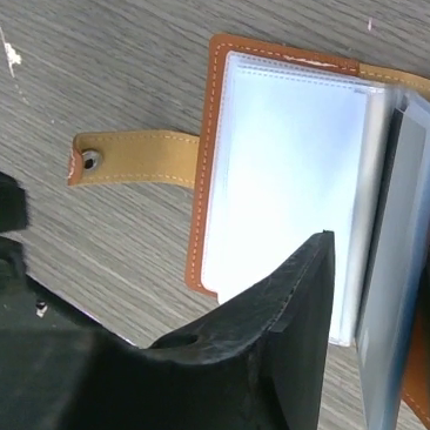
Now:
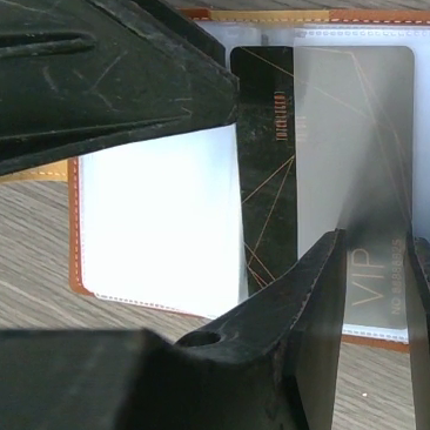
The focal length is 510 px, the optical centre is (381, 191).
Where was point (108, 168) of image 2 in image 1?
[235, 185]
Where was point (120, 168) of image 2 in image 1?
[247, 187]
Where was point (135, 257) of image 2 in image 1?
[250, 268]
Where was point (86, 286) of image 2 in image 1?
[197, 286]
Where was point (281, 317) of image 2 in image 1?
on the gripper
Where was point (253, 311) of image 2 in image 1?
on the gripper
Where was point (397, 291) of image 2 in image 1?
out of view
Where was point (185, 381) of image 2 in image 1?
on the gripper
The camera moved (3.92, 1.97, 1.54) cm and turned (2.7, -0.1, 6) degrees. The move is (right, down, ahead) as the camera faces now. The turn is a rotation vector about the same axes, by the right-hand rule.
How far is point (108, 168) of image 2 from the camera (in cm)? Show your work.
Same point in image 1: (235, 185)
Lens distortion: small
With the camera's turn undone = (235, 185) rotated by (-2.7, 0.1, -6) degrees = (237, 224)
Shift in x = 237 - 108 = 129 px
Pixels from centre = 237 - 381 = -144 px
Depth = (focal length * move right - pixels from centre * move ahead) / shift = (510 * 3.92 - (-144) * 1.54) / 129 = (1999.2 - (-221.76)) / 129 = 2220.96 / 129 = 17.2 cm
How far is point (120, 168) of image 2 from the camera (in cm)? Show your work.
Same point in image 1: (247, 187)
Lens distortion: small
With the camera's turn undone = (247, 187) rotated by (-2.7, 0.1, -6) degrees = (249, 225)
Shift in x = 249 - 120 = 129 px
Pixels from centre = 249 - 381 = -132 px
Depth = (focal length * move right - pixels from centre * move ahead) / shift = (510 * 3.92 - (-132) * 1.54) / 129 = (1999.2 - (-203.28)) / 129 = 2202.48 / 129 = 17.1 cm
